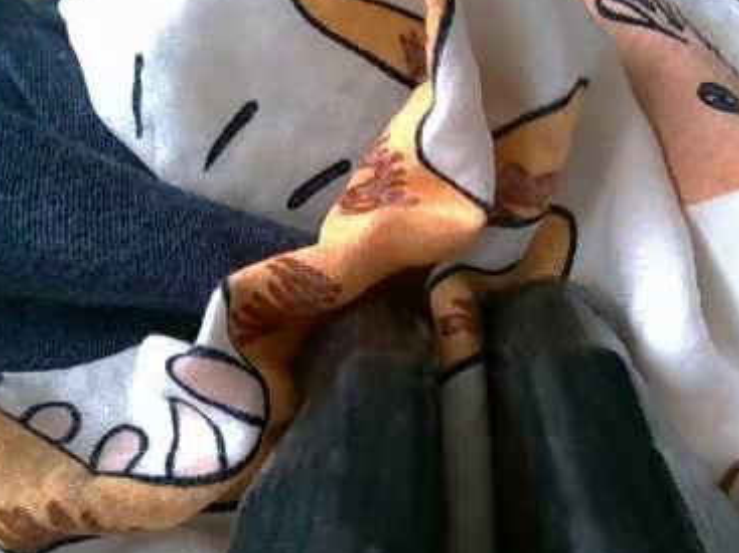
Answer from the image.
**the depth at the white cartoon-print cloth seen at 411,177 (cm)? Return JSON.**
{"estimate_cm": 8.2}

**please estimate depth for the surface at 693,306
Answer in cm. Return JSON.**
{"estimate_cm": 8.9}

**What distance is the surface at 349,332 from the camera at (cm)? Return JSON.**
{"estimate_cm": 7.5}

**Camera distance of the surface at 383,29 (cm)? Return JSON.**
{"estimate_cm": 9.3}

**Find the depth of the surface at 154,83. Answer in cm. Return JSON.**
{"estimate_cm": 9.5}

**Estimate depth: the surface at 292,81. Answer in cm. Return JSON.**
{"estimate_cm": 9.6}

